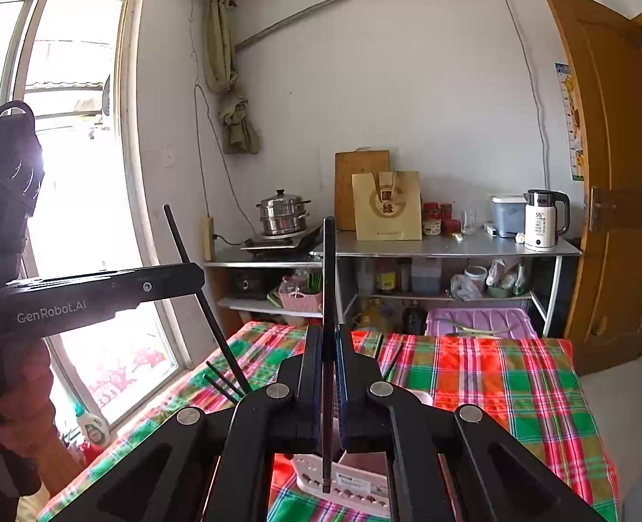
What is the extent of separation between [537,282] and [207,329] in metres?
1.83

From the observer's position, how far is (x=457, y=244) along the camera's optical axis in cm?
114.8

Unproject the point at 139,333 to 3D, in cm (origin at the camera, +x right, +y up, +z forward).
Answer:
(-149.0, -58.9, 196.2)

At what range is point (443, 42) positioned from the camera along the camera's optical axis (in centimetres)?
111.6

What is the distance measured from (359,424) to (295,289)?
131.9 centimetres

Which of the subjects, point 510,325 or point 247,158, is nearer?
point 510,325

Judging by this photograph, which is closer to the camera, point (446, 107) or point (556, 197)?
point (556, 197)

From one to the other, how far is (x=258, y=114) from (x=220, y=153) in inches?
14.14

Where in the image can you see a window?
(71, 181)

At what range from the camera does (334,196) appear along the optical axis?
1636 mm

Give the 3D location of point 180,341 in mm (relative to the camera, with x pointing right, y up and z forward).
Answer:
(-761, -436, 1385)

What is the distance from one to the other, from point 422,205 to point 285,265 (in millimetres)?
768

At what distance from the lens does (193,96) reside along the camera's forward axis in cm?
129.4

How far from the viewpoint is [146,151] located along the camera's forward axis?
1112mm

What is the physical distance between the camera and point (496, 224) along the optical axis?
1.22 m

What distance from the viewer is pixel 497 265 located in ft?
4.01

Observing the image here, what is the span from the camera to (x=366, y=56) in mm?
1301

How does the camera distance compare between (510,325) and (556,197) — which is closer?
(556,197)
